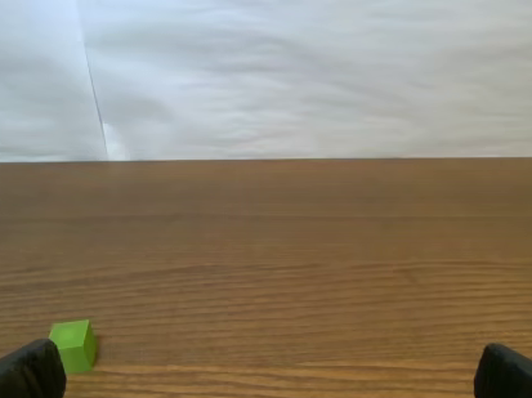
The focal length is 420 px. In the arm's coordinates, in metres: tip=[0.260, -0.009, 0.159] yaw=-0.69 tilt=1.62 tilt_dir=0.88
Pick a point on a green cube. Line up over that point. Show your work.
Green cube: pixel (74, 347)
Spot straight below the gripper: below the picture
Offset right in the picture ~ -0.147 m
Offset up in the picture ~ 0.130 m
Picture right, in the arm's axes = (cos(yaw), sin(yaw)) = (cos(-0.69), sin(-0.69)) = (0.771, -0.637)
Picture up, in the arm's axes = (-sin(yaw), cos(yaw)) = (0.637, 0.771)
Move = offset right * picture right + offset up * picture up = -0.147 * (0.771, -0.637) + 0.130 * (0.637, 0.771) = (-0.031, 0.194) m
New position = tip + move = (0.260, -0.009) + (-0.031, 0.194) = (0.229, 0.185) m
Length of the move = sqrt((-0.031)**2 + 0.194**2) = 0.196 m
Lined up before the move (within 0.02 m)? 0.196 >= 0.02, so no
